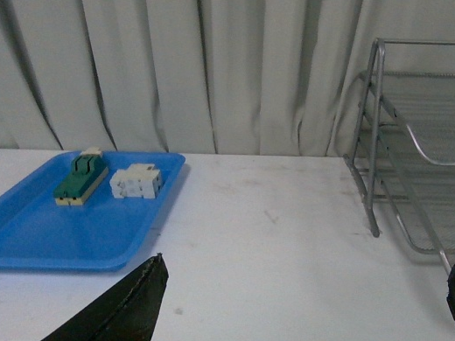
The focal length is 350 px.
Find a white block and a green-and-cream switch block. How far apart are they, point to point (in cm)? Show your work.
White block: pixel (135, 182), depth ≈ 60.9 cm
Green-and-cream switch block: pixel (80, 179), depth ≈ 61.9 cm
Difference in the image plane ≈ 10.2 cm
Depth difference = 61.9 − 60.9 = 1.0 cm
Straight-line distance = √(difference in the image plane² + depth difference²) = √(10.2² + 1.0²) = 10.2 cm
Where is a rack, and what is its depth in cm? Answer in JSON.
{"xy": [373, 137], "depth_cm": 54.5}
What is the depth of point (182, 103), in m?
0.703
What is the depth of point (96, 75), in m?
0.690
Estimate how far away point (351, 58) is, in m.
0.639
